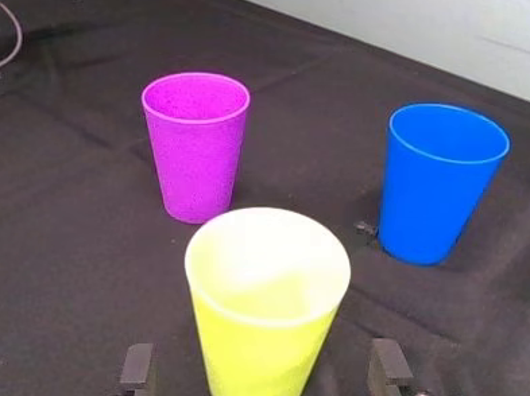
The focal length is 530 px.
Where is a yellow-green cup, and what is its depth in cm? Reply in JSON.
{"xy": [267, 270], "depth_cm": 23.9}
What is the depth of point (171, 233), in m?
0.338
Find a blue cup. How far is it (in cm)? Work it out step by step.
Pixel: (437, 209)
Edges: (384, 248), (463, 110)
Apparent span = sqrt((463 - 384)**2 + (248 - 110)**2) = 159 px
True span ~ 9.4 cm
Depth = focal length * true span / apparent span = 530 * 9.4 / 159 = 31.3 cm
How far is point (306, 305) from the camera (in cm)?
23.6
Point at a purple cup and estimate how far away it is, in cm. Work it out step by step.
Pixel: (194, 182)
Edges: (196, 73), (196, 222)
Apparent span = 222 - 73 = 149 px
True span ~ 9.5 cm
Depth = focal length * true span / apparent span = 530 * 9.5 / 149 = 33.8 cm
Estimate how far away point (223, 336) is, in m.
0.194
